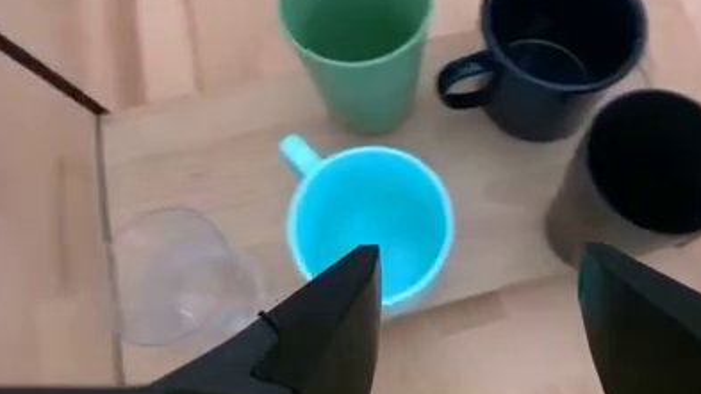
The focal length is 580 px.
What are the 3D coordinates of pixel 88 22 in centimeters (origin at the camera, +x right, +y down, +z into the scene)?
(-22.7, -15.4, 52.6)

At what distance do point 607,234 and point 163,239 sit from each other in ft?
0.940

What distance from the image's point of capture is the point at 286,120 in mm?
428

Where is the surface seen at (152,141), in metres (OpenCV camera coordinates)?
(-0.141, -0.040, 0.434)

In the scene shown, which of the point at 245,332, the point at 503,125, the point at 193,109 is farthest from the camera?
the point at 193,109

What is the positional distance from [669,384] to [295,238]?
24.3 centimetres

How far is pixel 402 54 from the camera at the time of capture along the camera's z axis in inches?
11.77

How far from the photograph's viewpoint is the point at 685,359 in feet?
0.216

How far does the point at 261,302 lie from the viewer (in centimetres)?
38.9

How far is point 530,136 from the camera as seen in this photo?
0.392 metres

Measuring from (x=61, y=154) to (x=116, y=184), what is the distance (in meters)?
0.095

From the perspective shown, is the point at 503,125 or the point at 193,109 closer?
the point at 503,125

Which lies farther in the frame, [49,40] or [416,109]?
[49,40]

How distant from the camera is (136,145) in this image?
434mm

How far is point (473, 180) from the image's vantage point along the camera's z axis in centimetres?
39.7

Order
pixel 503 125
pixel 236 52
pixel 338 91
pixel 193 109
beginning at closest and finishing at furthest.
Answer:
pixel 338 91
pixel 503 125
pixel 193 109
pixel 236 52

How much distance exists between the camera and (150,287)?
400 mm

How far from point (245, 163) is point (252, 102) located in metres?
0.048

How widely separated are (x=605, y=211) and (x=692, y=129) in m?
0.071

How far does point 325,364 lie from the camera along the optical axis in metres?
0.069

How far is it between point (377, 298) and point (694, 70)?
472mm

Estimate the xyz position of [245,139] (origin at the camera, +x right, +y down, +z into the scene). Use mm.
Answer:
(-74, -42, 427)

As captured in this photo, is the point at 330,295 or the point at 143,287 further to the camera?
the point at 143,287
